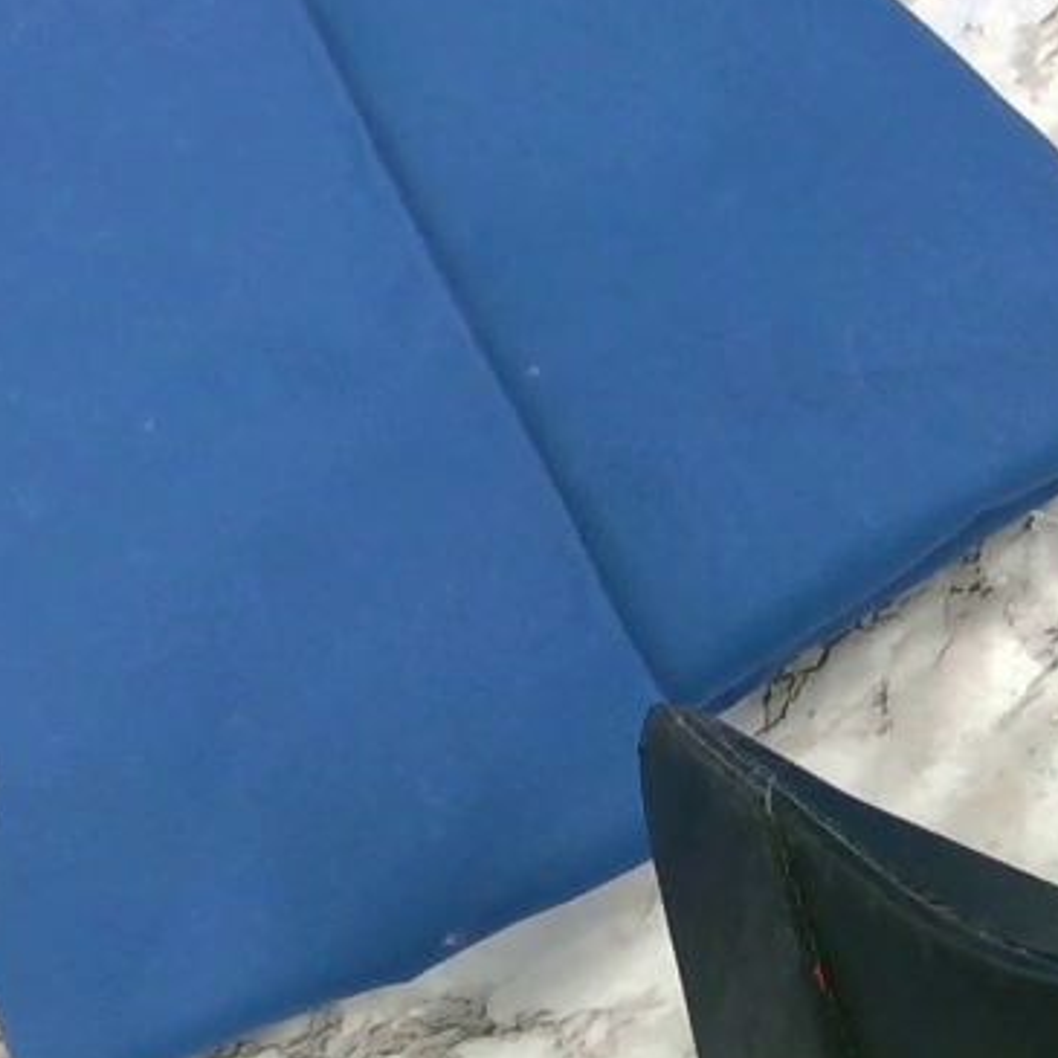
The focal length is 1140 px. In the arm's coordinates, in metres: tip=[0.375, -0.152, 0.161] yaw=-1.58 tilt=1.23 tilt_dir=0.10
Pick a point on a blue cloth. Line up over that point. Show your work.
Blue cloth: pixel (407, 326)
Spot straight below the gripper: (434, 812)
Gap right in the picture ≈ -0.003 m
Gap up in the picture ≈ 0.103 m
Picture right, in the arm's axes = (cos(yaw), sin(yaw)) = (cos(-1.58), sin(-1.58)) = (-0.009, -1.000)
Picture up, in the arm's axes = (-sin(yaw), cos(yaw)) = (1.000, -0.009)
Move = gap right × picture right + gap up × picture up = -0.003 × (-0.009, -1.000) + 0.103 × (1.000, -0.009) = (0.103, 0.002) m
New position = tip + move = (0.375, -0.152) + (0.103, 0.002) = (0.478, -0.150) m
Length of the move = √(0.103² + 0.002²) = 0.103 m
Lined up before moving (within 0.02 m)? 0.103 ≥ 0.02, so no
